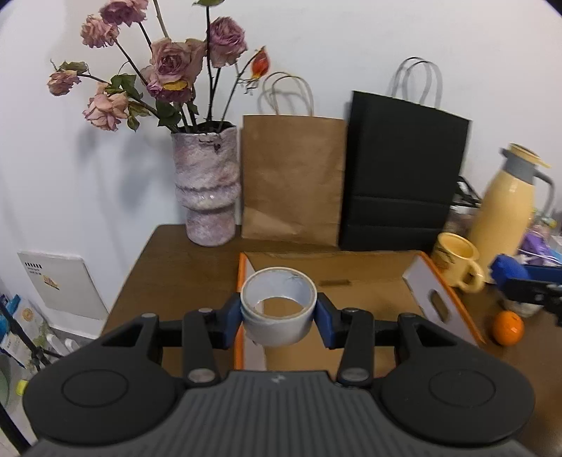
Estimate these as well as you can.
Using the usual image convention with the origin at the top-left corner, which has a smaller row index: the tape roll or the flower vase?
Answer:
The flower vase.
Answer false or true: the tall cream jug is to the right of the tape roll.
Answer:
True.
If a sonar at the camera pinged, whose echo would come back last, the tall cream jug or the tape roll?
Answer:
The tall cream jug.
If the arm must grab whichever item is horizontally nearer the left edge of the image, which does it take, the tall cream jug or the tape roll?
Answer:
The tape roll.
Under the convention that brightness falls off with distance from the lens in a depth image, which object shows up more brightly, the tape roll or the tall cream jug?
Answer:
The tape roll.
